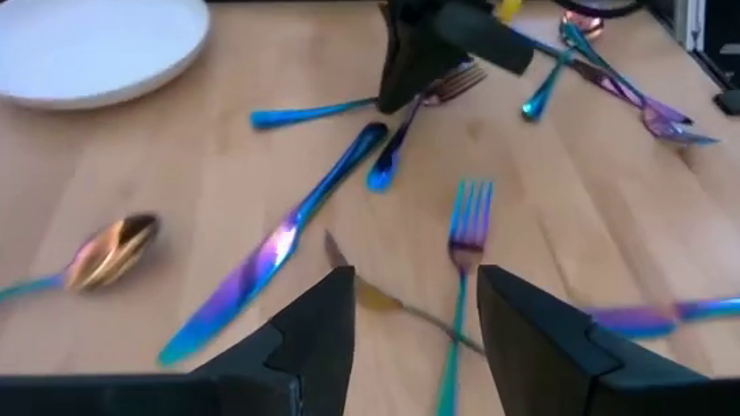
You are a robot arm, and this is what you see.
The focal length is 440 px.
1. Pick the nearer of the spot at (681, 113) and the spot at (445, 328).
Of the spot at (681, 113) and the spot at (445, 328), the one in front from the camera's view is the spot at (445, 328).
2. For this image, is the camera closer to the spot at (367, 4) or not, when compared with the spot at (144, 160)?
No.
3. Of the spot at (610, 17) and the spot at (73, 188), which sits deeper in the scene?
As for the spot at (610, 17) and the spot at (73, 188), the farther away is the spot at (610, 17).
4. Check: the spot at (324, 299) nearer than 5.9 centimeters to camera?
No.
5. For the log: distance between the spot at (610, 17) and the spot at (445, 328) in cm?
The segment joining the spot at (610, 17) and the spot at (445, 328) has a length of 42.1 centimeters.
